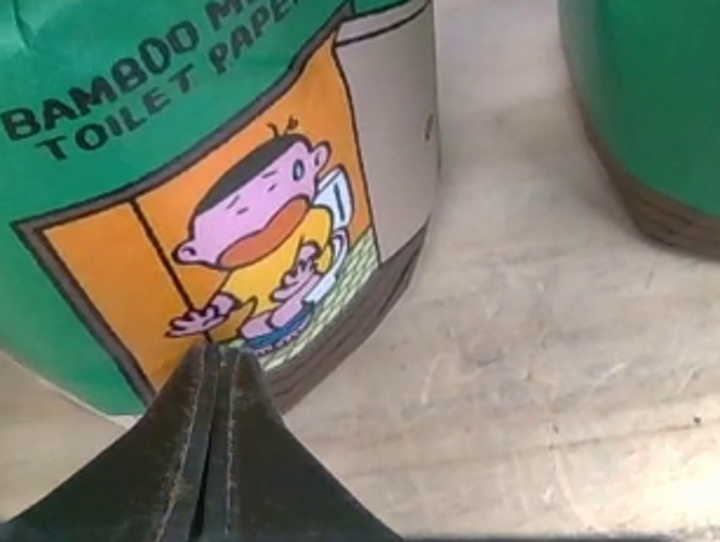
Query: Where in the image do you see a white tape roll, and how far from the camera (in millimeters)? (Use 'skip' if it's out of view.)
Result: skip
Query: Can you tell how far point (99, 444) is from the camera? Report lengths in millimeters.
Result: 181
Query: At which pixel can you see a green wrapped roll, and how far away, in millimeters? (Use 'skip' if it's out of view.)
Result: (45, 38), 88 millimeters
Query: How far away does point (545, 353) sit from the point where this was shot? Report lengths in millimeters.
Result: 179
